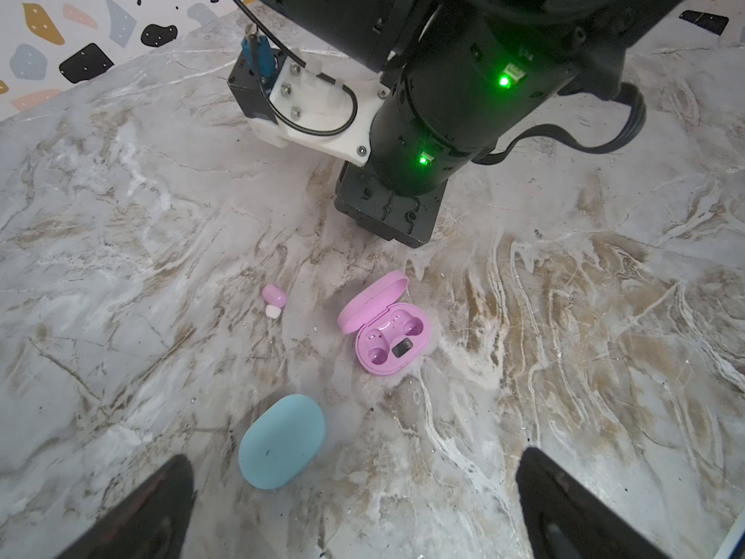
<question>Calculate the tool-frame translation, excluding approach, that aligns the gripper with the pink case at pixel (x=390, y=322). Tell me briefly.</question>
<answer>Move 3.0 centimeters right and 4.4 centimeters down.</answer>
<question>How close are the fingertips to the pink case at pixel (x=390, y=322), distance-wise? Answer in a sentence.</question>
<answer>The pink case at pixel (x=390, y=322) sits 15.5 centimeters from the gripper's fingertips.</answer>
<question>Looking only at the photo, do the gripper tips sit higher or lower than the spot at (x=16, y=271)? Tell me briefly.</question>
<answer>The gripper tips are lower in the photo.</answer>
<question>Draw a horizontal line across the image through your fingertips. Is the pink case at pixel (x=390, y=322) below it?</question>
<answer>No.</answer>
